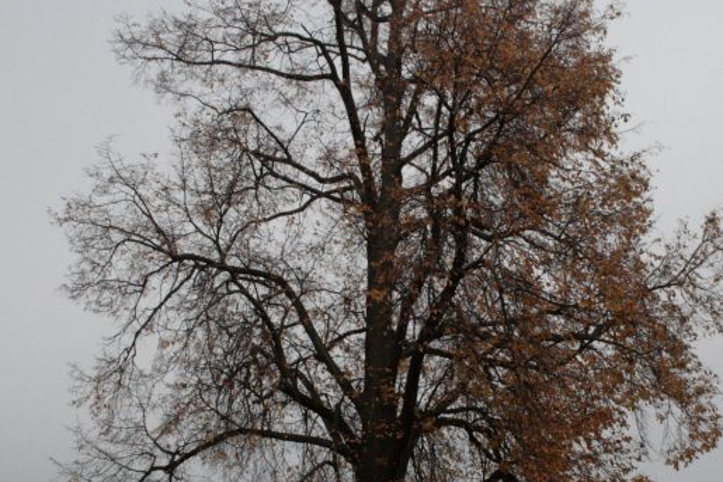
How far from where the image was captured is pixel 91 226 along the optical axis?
23.2 meters

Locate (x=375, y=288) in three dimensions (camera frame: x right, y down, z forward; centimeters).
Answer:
(24, 81, 2080)

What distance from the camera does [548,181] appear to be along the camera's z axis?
20874mm

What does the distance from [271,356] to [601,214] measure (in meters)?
6.40

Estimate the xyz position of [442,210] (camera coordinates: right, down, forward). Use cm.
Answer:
(129, -49, 1955)

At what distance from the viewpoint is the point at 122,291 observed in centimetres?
2303

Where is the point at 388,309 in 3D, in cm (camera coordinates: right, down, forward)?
(48, 123, 2205)

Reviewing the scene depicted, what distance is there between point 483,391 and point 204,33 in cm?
957

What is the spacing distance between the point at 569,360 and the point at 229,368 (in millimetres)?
6123

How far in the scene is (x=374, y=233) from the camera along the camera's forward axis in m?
21.7

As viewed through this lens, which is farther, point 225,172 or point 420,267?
point 225,172

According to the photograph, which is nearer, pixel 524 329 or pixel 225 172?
pixel 524 329

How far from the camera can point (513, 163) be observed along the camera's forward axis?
20.2 meters

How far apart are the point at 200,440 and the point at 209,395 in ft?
3.22

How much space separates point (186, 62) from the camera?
24.6m

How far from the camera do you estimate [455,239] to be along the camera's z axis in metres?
19.8

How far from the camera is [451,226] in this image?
19.6 meters

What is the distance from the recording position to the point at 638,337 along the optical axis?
2081cm

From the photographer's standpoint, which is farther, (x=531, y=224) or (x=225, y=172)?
(x=225, y=172)

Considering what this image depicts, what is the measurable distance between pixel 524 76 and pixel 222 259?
253 inches

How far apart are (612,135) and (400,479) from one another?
711 cm
